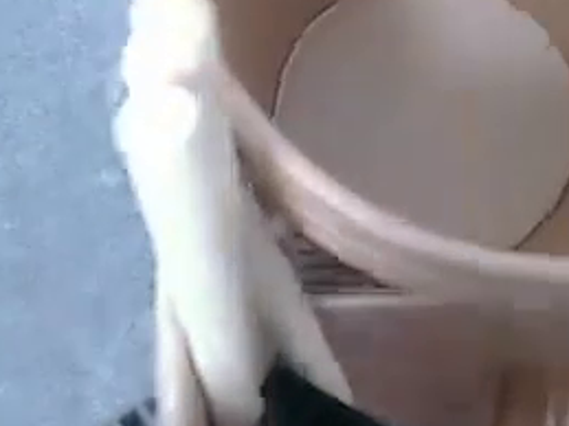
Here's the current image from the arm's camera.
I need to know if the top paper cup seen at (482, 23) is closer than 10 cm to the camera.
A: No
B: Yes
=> A
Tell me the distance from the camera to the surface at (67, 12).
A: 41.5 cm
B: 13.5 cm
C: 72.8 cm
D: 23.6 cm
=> D
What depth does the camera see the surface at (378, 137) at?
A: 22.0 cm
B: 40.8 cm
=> A
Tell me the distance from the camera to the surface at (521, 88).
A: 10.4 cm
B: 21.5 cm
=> B
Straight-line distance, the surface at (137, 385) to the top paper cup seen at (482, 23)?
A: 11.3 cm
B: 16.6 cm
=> A
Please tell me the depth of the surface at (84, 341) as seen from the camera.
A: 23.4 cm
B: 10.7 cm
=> A
